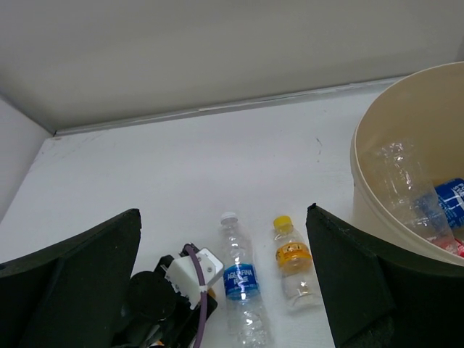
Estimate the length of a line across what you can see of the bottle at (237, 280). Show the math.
Actual span ≈ 5.2 cm
Opposite edges: (224, 283), (256, 278)
Span in the image = √((256 - 224)² + (283 - 278)²) = 32 px
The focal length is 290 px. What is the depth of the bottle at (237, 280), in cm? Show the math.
Depth = focal length × actual span / span in the image = 290 × 5.2 / 32 = 47.1 cm
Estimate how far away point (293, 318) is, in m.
0.45
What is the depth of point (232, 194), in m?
0.60
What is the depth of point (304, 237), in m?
0.51
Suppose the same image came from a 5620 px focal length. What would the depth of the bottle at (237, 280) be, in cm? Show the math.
Depth = focal length × actual span / span in the image = 5620 × 5.2 / 32 = 913.2 cm
